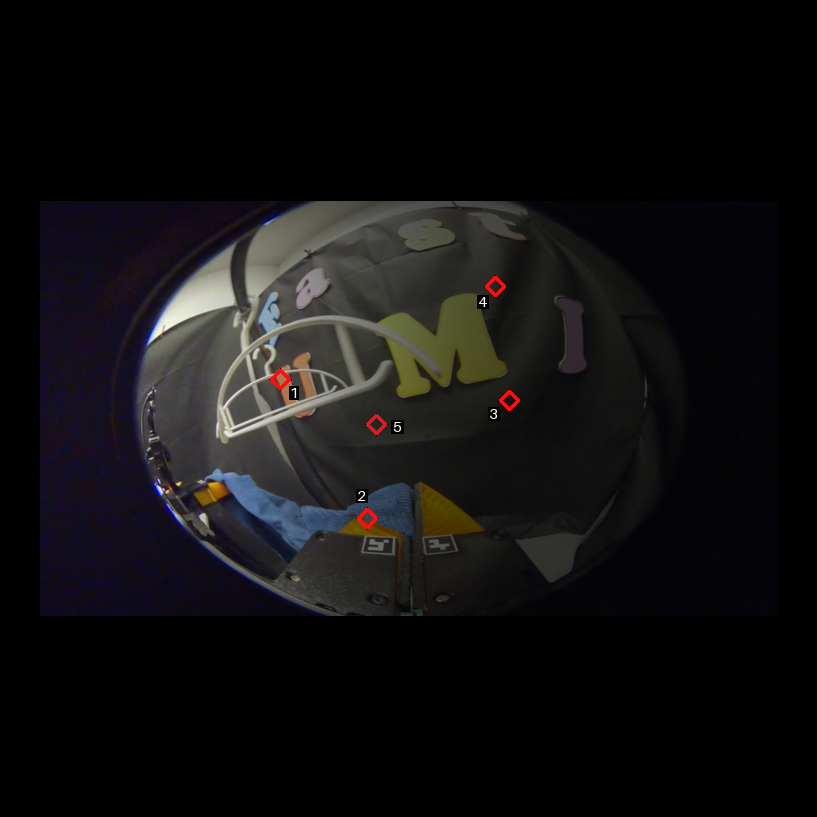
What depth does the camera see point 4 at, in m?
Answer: 0.379 metres
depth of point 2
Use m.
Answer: 0.089 metres
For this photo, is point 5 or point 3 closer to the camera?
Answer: point 3
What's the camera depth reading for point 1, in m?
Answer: 0.745 metres
